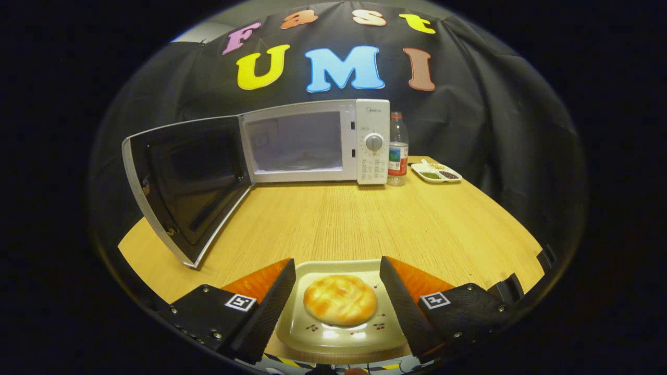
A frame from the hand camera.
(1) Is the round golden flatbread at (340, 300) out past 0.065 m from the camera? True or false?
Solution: True.
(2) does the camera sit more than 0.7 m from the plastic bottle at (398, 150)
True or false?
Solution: False.
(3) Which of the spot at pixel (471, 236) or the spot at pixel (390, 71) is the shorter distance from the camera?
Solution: spot at pixel (471, 236)
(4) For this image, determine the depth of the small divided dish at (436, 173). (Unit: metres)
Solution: 0.472
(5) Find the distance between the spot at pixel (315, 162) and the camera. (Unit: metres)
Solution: 0.458
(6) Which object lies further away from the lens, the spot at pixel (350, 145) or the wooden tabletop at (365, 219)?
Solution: spot at pixel (350, 145)
